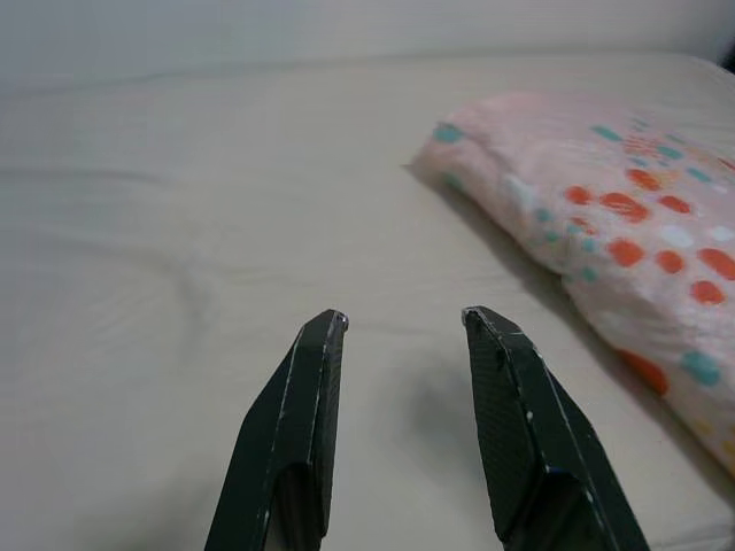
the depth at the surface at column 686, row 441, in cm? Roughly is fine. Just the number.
42

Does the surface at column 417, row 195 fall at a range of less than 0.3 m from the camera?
no

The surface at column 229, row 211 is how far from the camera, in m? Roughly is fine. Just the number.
0.57

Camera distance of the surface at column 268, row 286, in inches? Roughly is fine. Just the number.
19

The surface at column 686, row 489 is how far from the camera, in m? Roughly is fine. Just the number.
0.40

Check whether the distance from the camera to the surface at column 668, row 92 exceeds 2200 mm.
no

